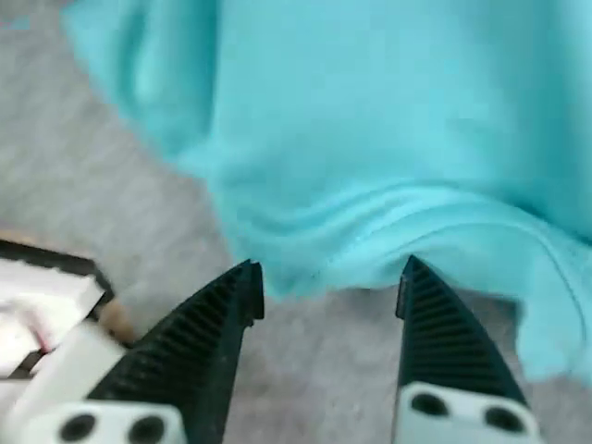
Pixel column 484, row 274 is at a depth of 131 mm.
The camera is separated from pixel column 346, row 87 by 114 mm.
Pixel column 372, row 415 is at a depth of 201 mm.
From where the picture was taken, pixel column 461, row 129 is about 115 mm away.
Comparing pixel column 294, row 221 and pixel column 470, row 116, the smaller distance from the camera belongs to pixel column 470, row 116.
Pixel column 513, row 223 is at a depth of 121 mm.
